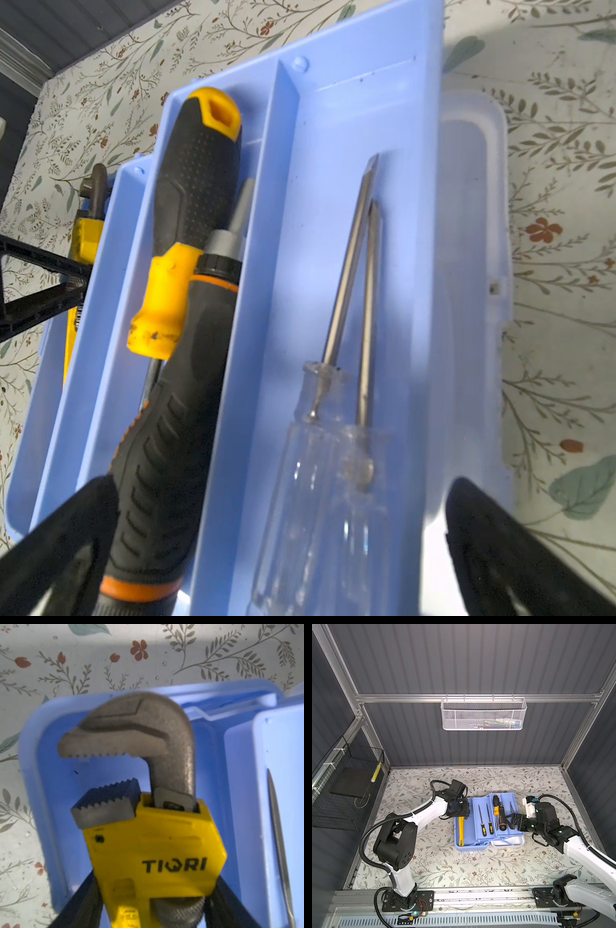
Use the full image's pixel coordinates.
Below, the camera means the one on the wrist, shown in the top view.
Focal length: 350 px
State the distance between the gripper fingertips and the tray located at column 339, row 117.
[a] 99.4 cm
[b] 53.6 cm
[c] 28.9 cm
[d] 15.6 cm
[d] 15.6 cm
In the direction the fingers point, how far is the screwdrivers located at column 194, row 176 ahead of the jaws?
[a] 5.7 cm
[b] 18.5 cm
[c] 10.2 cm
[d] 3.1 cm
[c] 10.2 cm
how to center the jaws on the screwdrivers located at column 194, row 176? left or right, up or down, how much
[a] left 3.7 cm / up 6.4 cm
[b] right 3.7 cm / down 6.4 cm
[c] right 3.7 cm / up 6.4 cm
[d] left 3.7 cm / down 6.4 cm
[a] left 3.7 cm / up 6.4 cm
